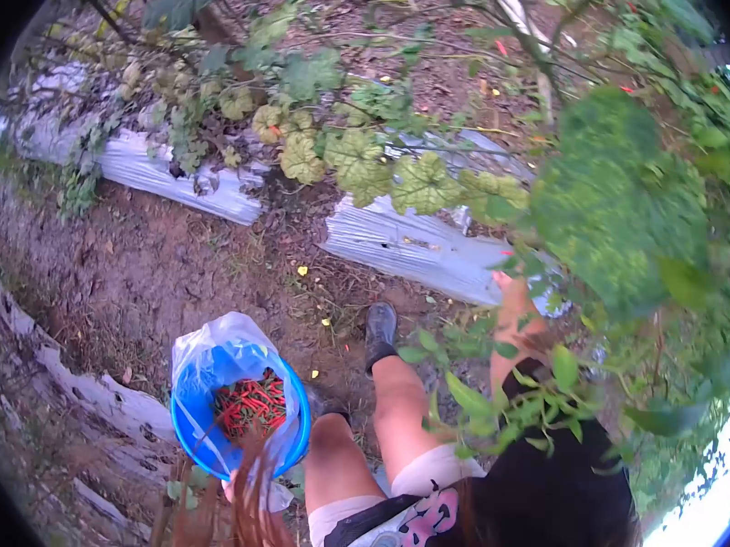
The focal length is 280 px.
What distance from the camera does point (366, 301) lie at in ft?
3.147

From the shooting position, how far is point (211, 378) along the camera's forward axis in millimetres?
433

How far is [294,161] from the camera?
43.6 centimetres

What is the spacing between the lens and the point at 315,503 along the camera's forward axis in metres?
0.429

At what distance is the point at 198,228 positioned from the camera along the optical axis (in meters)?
0.854

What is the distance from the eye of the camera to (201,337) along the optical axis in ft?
1.174

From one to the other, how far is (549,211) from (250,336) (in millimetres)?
449

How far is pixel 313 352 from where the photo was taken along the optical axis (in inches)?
39.46

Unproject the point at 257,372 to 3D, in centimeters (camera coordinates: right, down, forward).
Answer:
(-21.7, 19.6, 50.6)

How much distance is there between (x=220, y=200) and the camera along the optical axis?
0.789 metres

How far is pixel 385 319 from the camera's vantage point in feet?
3.203

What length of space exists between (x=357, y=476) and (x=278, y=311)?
24.87 inches

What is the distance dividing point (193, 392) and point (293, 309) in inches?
22.50

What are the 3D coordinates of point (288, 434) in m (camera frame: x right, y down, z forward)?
(-0.136, 0.278, 0.416)

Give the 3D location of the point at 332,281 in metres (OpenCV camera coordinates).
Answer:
(-0.106, 0.028, 0.929)
